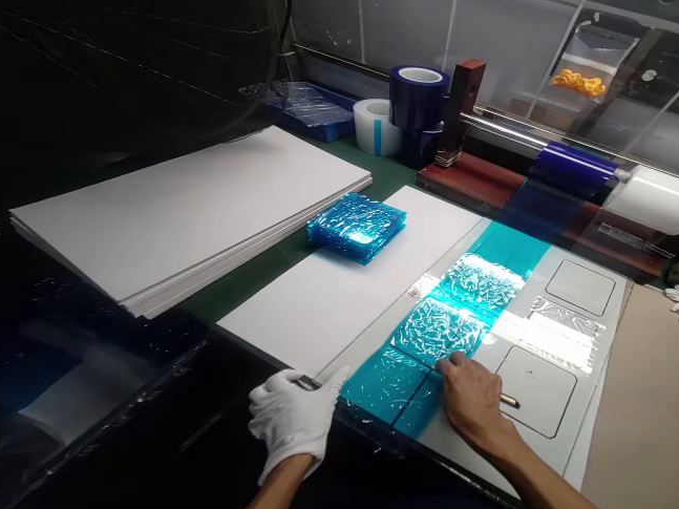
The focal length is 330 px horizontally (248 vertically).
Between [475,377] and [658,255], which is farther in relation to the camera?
[658,255]

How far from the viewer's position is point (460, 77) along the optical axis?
1.535ft

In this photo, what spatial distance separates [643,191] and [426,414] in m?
0.553

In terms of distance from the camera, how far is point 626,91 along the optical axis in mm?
395

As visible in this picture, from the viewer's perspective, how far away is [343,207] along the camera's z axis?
2.063 feet

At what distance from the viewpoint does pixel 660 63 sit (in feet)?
1.087

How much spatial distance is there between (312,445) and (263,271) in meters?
0.361

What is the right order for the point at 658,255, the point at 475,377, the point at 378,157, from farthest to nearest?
the point at 378,157 > the point at 658,255 > the point at 475,377

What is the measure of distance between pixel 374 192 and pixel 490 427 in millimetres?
589

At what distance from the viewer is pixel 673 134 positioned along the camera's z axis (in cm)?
40.0

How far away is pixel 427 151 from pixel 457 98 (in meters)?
0.217

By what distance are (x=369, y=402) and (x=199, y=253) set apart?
1.997 feet

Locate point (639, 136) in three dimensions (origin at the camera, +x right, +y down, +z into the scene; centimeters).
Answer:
(54.4, -29.0, 44.2)

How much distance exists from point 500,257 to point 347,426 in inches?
16.50

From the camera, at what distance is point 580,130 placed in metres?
0.518

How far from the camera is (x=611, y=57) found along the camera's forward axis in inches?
14.10

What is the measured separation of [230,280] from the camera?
2.206 ft

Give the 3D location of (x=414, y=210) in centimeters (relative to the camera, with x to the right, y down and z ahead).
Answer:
(15.4, -12.2, 67.6)

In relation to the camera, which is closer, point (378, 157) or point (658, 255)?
point (658, 255)

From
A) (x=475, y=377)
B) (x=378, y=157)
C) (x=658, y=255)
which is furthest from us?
(x=378, y=157)

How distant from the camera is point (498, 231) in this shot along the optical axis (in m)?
0.610

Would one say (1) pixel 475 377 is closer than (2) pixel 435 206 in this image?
Yes

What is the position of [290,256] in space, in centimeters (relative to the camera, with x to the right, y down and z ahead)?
(-8.0, 0.2, 66.8)
